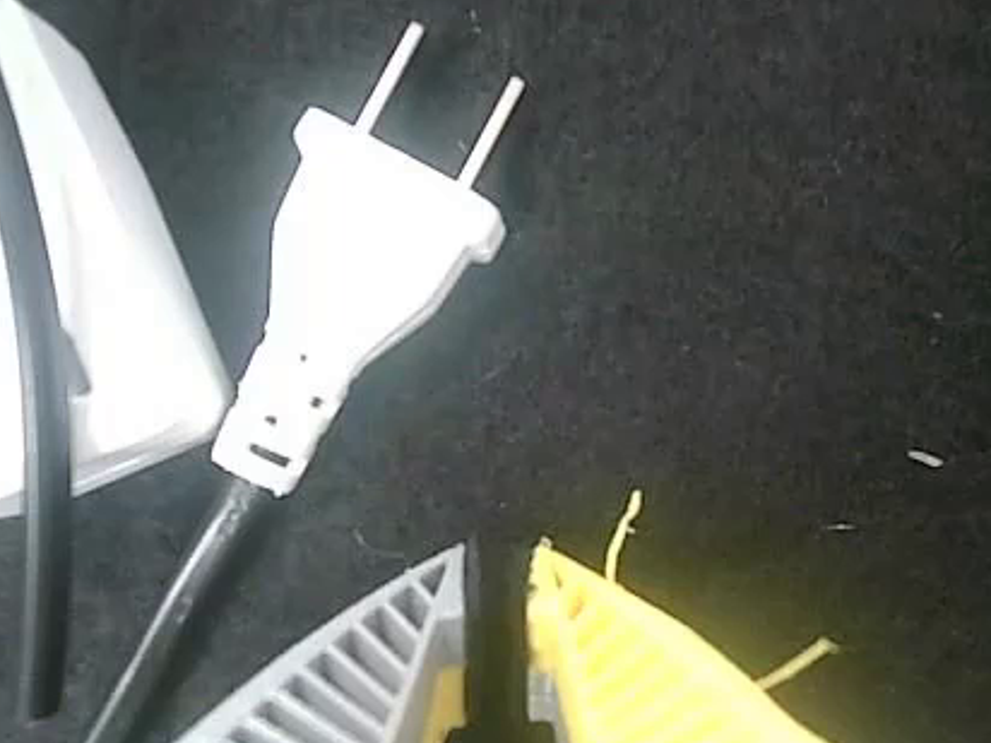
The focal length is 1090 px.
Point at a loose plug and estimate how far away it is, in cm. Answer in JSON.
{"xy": [364, 263], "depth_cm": 12.7}
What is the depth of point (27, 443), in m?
0.11
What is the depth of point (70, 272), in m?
0.12
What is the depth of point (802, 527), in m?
0.13
